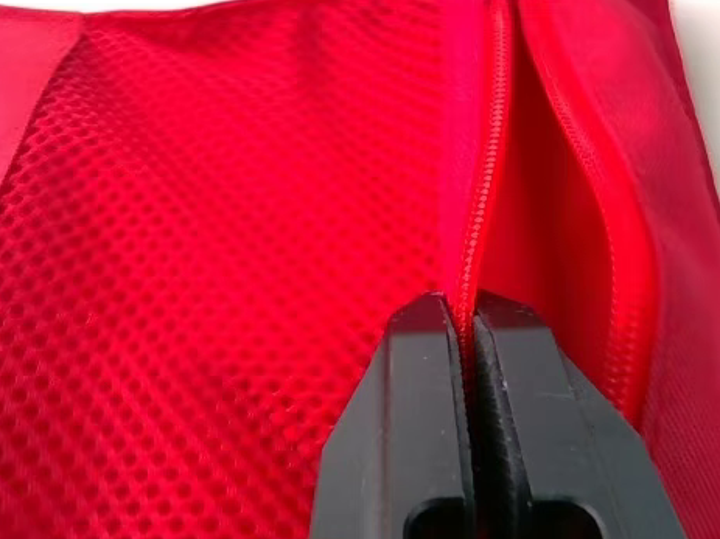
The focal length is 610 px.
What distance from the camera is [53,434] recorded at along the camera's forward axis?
11.3 cm

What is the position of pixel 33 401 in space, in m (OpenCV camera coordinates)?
(-0.060, 0.024, 0.117)

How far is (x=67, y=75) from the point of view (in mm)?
149

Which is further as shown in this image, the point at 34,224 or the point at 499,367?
the point at 34,224

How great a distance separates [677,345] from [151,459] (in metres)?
0.088

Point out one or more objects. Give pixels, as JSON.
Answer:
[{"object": "mesh pocket", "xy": [181, 269]}]

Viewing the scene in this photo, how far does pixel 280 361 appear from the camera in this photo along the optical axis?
0.108 m

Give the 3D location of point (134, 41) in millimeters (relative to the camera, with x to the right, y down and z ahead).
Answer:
(-57, -58, 156)

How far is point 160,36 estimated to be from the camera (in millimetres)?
156

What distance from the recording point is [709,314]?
0.097 m

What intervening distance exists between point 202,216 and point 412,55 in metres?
0.056

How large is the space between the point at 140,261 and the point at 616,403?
9.4 cm

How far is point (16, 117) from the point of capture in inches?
5.67

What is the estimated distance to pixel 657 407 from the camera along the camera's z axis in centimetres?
8.7

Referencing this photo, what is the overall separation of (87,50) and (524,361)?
0.456 feet

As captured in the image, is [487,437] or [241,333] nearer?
[487,437]

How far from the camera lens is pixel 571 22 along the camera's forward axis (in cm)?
10.8

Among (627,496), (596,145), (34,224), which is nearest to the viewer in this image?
(627,496)
